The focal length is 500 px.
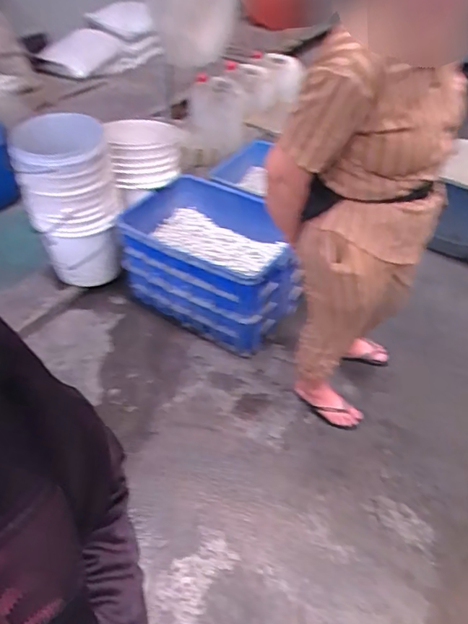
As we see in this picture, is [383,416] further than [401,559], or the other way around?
[383,416]

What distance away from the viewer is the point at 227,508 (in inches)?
54.87

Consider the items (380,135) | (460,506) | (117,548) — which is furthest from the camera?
(460,506)

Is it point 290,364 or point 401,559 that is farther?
point 290,364

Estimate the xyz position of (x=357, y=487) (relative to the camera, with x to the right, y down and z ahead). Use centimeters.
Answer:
(36.3, 51.5, 145.6)

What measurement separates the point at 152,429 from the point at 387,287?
839 mm

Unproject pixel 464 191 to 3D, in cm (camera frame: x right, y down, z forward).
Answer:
(91.8, -48.3, 198.6)

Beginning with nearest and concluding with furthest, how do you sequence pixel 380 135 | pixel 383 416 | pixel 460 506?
1. pixel 380 135
2. pixel 460 506
3. pixel 383 416

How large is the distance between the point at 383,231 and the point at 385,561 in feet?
2.850

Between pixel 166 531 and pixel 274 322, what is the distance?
789mm

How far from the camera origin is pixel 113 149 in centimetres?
168.9

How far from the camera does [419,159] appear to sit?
0.951 m

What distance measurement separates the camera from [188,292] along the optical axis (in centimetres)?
173.7

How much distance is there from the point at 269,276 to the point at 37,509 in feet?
4.799

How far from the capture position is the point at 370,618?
47.77 inches

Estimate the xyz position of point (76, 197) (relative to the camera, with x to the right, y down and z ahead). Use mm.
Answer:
(-511, -372, 1617)

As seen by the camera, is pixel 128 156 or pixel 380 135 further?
pixel 128 156

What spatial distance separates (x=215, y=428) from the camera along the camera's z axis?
1574 mm

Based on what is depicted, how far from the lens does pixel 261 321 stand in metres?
1.726

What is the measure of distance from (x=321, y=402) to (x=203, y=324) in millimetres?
508

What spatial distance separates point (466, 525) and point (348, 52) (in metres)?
1.214

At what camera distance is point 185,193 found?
1.920 m

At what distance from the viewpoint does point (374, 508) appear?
141.4 centimetres
